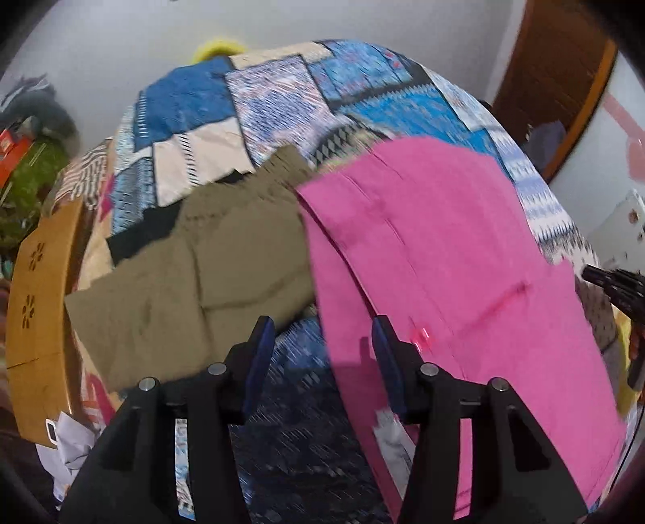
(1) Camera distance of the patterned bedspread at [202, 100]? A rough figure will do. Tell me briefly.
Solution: Approximately 356 mm.
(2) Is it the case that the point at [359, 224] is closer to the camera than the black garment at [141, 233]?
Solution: yes
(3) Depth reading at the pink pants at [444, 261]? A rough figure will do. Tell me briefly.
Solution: 164 mm, roughly.
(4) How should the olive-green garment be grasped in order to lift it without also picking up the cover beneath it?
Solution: Gently pinch only the garment's fabric.
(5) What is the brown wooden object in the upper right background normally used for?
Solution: Closing off a doorway.
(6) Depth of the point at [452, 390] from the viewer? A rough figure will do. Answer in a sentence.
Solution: It's 62 mm away.
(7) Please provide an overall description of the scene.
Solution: Several garments, including a large pink one and an olive-green one, are laid out on a patchwork-patterned cover. Dark gripper jaws extend into the view from the bottom edge, and another dark gripper is visible at the right. Pale walls and a brown wooden door are in the background.
